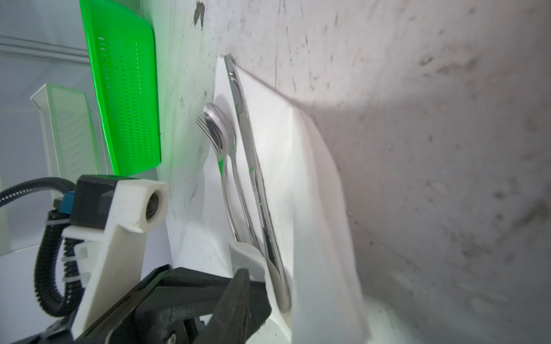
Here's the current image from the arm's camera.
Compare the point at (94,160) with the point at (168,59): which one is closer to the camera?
Pretty sure it's the point at (168,59).
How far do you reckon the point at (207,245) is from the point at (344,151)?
About 10.0 inches, straight-line.
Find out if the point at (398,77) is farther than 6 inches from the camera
no
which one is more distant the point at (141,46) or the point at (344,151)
The farther one is the point at (141,46).
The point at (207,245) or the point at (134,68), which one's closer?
The point at (207,245) is closer.
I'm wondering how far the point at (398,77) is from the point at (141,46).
17.4 inches or so.
